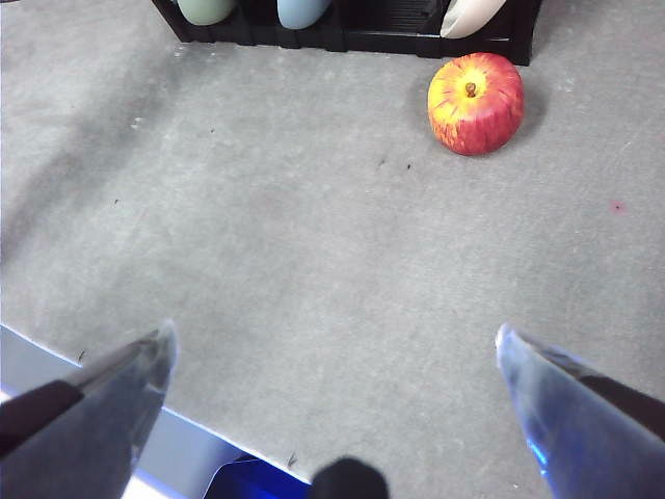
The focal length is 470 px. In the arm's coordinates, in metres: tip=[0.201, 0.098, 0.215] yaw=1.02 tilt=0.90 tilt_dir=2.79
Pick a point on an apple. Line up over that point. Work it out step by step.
Apple: pixel (476, 93)
Going straight down, the gripper lands at: (415, 436)
Error right in the picture ~ 0.066 m
Error up in the picture ~ 0.220 m
Picture right, in the arm's axes = (cos(yaw), sin(yaw)) = (cos(1.02), sin(1.02)) = (0.523, 0.852)
Picture up, in the arm's axes = (-sin(yaw), cos(yaw)) = (-0.852, 0.523)
Move = error right * picture right + error up * picture up = 0.066 * (0.523, 0.852) + 0.220 * (-0.852, 0.523) = (-0.153, 0.171) m
Target = tip + move = (0.201, 0.098) + (-0.153, 0.171) = (0.048, 0.269) m
Distance to move = sqrt((-0.153)**2 + 0.171**2) = 0.229 m
Lined up before the move (within 0.02 m)? 0.229 >= 0.02, so no
